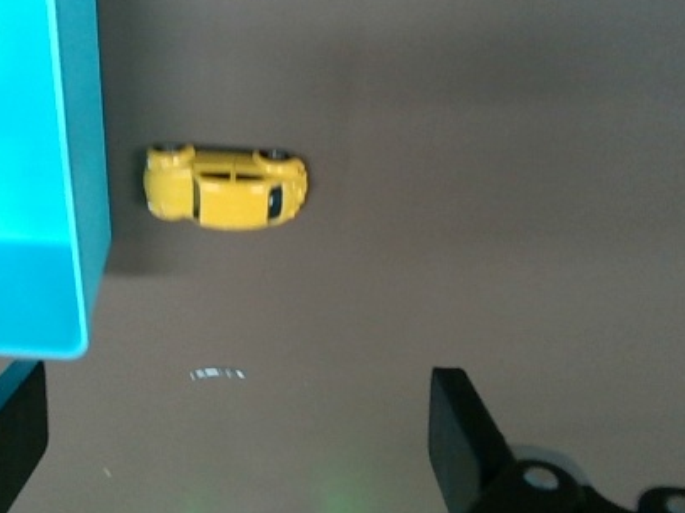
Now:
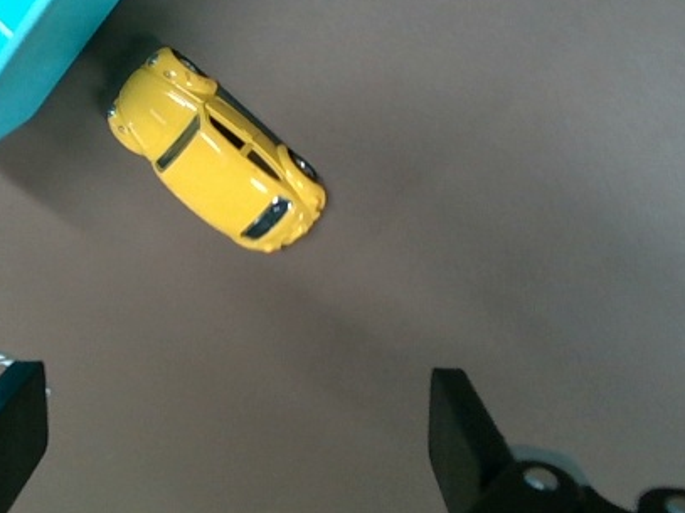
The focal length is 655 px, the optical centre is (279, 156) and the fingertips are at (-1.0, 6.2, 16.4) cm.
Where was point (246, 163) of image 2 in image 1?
[238, 182]
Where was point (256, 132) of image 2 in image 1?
[233, 156]
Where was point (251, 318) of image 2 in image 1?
[316, 256]
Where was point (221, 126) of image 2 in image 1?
[210, 174]
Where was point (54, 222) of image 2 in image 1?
[170, 281]
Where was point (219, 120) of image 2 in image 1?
[207, 170]
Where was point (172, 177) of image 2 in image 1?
[207, 218]
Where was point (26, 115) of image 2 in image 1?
[107, 236]
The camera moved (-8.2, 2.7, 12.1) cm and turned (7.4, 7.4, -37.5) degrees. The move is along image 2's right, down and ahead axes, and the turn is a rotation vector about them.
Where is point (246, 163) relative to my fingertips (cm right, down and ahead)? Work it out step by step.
Match in image 1: (238, 182)
Lens distortion: small
With the camera's turn undone = (238, 182) rotated by (-7.4, -7.4, 37.5) degrees = (122, 204)
Shift in x = 122 - 246 = -124 px
Pixels from centre = 122 - 279 = -157 px
Depth = (focal length * move right - pixels from centre * move ahead) / shift = (655 * (-8.2) - (-157) * 12.1) / (-124) = (-5371 - (-1899.7)) / (-124) = -3471.3 / (-124) = 28.0 cm
Right of the camera = (x - centre x) * depth / focal length = (246 - 279) * 28.0 / 655 = -1.4 cm
Down from the camera = (y - centre y) * depth / focal length = (163 - 156) * 28.0 / 655 = 0.3 cm
From the fingertips = (right, down, depth) - fingertips = (-1.4, 0.3, 28.0) - (-1.0, 6.2, 16.4) = (-0.4, -5.9, 11.6) cm
Would closing now pinch that exact spot? no
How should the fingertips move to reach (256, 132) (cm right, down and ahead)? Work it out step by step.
Match in image 1: (233, 156)
Lens distortion: small
With the camera's turn undone = (233, 156) rotated by (-7.4, -7.4, 37.5) degrees = (135, 180)
Shift in x = 135 - 256 = -121 px
Pixels from centre = 135 - 279 = -144 px
Depth = (focal length * move right - pixels from centre * move ahead) / shift = (655 * (-8.2) - (-144) * 12.1) / (-121) = (-5371 - (-1742.4)) / (-121) = -3628.6 / (-121) = 30.0 cm
Right of the camera = (x - centre x) * depth / focal length = (256 - 279) * 30.0 / 655 = -1.1 cm
Down from the camera = (y - centre y) * depth / focal length = (132 - 156) * 30.0 / 655 = -1.1 cm
From the fingertips = (right, down, depth) - fingertips = (-1.1, -1.1, 30.0) - (-1.0, 6.2, 16.4) = (-0.1, -7.3, 13.6) cm
Would closing now pinch that exact spot? no
